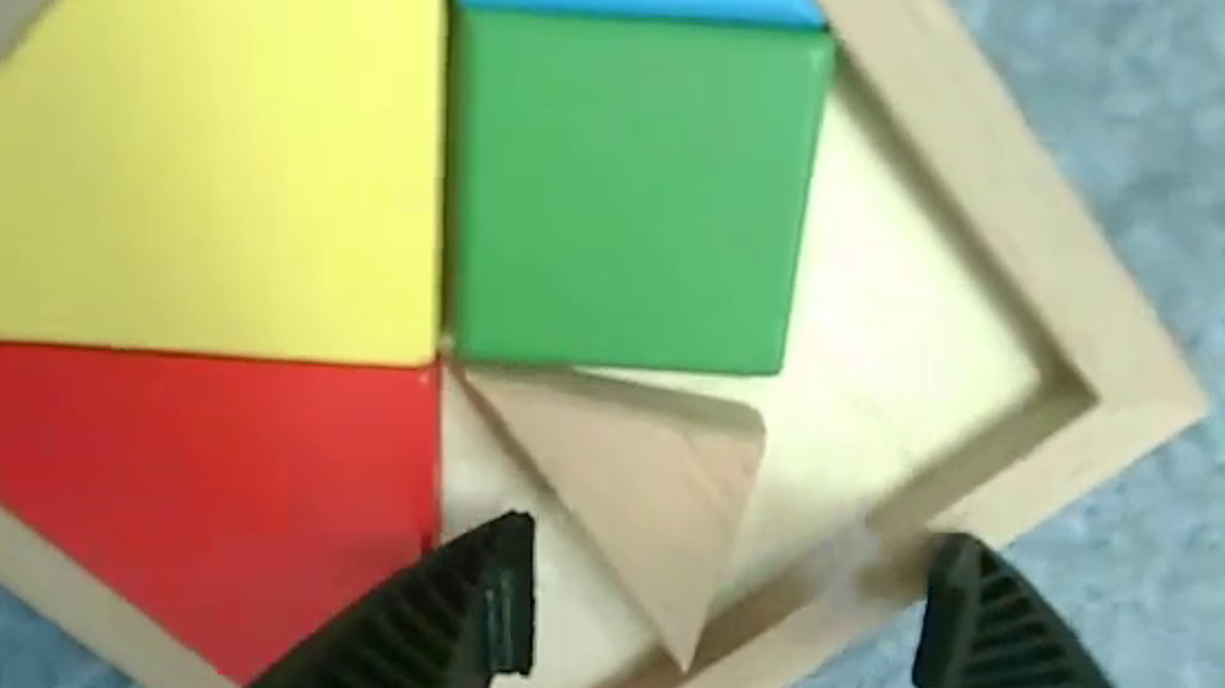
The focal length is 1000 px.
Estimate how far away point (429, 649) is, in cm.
9.9
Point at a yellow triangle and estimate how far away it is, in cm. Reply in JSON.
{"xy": [218, 158], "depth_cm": 10.2}
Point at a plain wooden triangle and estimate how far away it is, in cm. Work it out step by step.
Pixel: (631, 478)
Edges: (576, 517), (727, 401)
Apparent span = sqrt((727 - 576)**2 + (517 - 401)**2) = 190 px
Real span ~ 2.2 cm
Depth = focal length * real span / apparent span = 1000 * 2.2 / 190 = 11.6 cm
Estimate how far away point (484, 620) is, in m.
0.11
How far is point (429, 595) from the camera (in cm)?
10.4
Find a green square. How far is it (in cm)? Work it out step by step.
Pixel: (631, 189)
Edges: (455, 184), (805, 202)
Apparent span = sqrt((805 - 455)**2 + (202 - 184)**2) = 350 px
Real span ~ 3.6 cm
Depth = focal length * real span / apparent span = 1000 * 3.6 / 350 = 10.3 cm
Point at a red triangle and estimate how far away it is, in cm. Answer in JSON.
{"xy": [149, 469], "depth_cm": 11.7}
